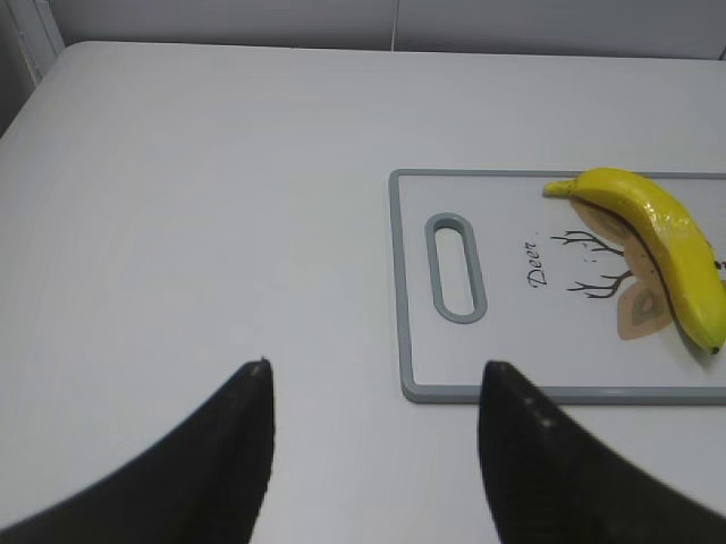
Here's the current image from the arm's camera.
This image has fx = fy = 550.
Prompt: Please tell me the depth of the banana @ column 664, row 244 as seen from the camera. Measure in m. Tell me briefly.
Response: Roughly 0.431 m.

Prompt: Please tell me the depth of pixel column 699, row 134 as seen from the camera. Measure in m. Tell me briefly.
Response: Roughly 0.570 m.

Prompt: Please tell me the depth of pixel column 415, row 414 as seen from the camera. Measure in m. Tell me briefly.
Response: Roughly 0.370 m.

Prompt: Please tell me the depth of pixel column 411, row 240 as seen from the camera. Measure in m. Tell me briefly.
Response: Roughly 0.468 m.

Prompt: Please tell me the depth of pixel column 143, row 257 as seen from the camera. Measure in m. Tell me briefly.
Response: Roughly 0.454 m.

